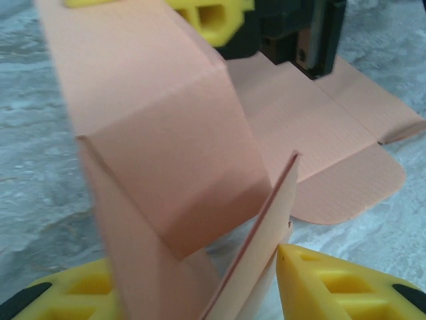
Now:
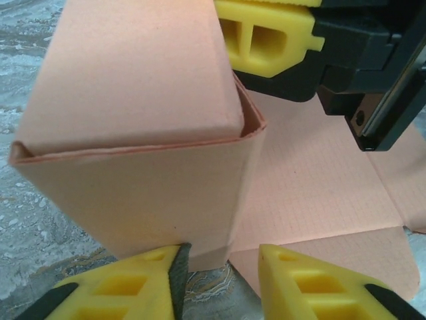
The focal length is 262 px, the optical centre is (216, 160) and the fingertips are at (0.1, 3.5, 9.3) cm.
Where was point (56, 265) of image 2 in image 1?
[59, 221]
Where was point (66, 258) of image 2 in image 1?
[67, 215]
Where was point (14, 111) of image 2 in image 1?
[3, 110]
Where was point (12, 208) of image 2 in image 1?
[16, 184]
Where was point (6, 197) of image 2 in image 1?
[9, 177]
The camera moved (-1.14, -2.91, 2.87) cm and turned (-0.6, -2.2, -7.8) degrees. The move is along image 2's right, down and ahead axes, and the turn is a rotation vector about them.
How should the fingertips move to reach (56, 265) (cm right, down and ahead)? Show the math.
Same point in image 1: (59, 221)
Lens distortion: small
Without the rotation = (59, 221) rotated by (0.6, 2.2, 7.8) degrees = (66, 196)
Parallax in y = 196 − 265 = -69 px
Pixels from centre = 196 − 160 = 36 px
Depth = (focal length × move down − pixels from centre × move ahead) ÷ parallax = (262 × (-2.91) − 36 × 2.87) ÷ (-69) = (-762.42 − 103.32) ÷ (-69) = -865.74 ÷ (-69) = 12.5 cm
Right of the camera = (x − centre x) × depth ÷ focal length = (56 − 216) × 12.5 ÷ 262 = -7.6 cm
Down from the camera = (y − centre y) × depth ÷ focal length = (265 − 160) × 12.5 ÷ 262 = 5.0 cm
Offset = (right, down, depth) − fingertips = (-7.6, 5.0, 12.5) − (0.1, 3.5, 9.3) = (-7.7, 1.5, 3.2) cm
Would the fingertips close on that exact spot? no
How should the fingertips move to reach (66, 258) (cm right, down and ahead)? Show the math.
Same point in image 1: (67, 215)
Lens distortion: small
Without the rotation = (67, 215) rotated by (0.6, 2.2, 7.8) degrees = (75, 191)
Parallax in y = 191 − 258 = -67 px
Pixels from centre = 191 − 160 = 31 px
Depth = (focal length × move down − pixels from centre × move ahead) ÷ parallax = (262 × (-2.91) − 31 × 2.87) ÷ (-67) = (-762.42 − 88.97) ÷ (-67) = -851.39 ÷ (-67) = 12.7 cm
Right of the camera = (x − centre x) × depth ÷ focal length = (66 − 216) × 12.7 ÷ 262 = -7.3 cm
Down from the camera = (y − centre y) × depth ÷ focal length = (258 − 160) × 12.7 ÷ 262 = 4.8 cm
Offset = (right, down, depth) − fingertips = (-7.3, 4.8, 12.7) − (0.1, 3.5, 9.3) = (-7.4, 1.3, 3.4) cm
Would the fingertips close on that exact spot? no
